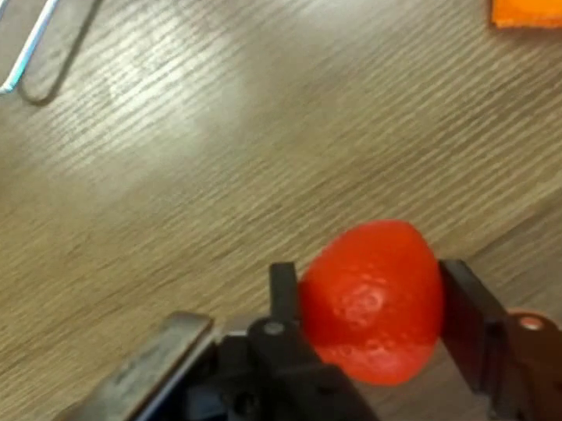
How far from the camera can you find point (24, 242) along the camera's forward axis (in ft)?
0.92

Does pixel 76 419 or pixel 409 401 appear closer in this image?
pixel 76 419

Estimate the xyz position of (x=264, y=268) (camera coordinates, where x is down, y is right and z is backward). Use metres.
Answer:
(0.028, -0.008, -0.269)

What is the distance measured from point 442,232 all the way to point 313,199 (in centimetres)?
6.0

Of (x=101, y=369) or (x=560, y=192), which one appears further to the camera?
(x=101, y=369)

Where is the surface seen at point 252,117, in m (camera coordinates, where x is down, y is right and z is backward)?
(-0.043, -0.013, -0.265)

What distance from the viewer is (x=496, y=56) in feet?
0.82

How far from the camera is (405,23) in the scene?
0.25 m

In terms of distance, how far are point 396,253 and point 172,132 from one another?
0.15 metres

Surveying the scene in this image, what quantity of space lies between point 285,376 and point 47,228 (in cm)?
21.5

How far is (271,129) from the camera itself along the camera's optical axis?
264 mm

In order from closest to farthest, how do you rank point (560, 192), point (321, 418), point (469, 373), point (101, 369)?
1. point (321, 418)
2. point (469, 373)
3. point (560, 192)
4. point (101, 369)

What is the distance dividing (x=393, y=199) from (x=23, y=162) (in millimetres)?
177

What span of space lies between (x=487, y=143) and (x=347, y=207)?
0.07m

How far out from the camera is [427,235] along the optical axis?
0.26 m

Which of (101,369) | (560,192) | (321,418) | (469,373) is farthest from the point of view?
(101,369)

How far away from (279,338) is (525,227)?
174mm

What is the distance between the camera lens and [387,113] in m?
0.26

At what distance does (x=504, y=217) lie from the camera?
0.838 ft

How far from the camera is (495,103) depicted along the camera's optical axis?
0.25 metres

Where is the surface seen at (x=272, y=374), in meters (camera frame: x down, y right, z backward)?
(0.031, -0.002, -0.105)

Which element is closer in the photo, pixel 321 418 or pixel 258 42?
pixel 321 418

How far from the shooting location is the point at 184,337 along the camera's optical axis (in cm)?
11.6
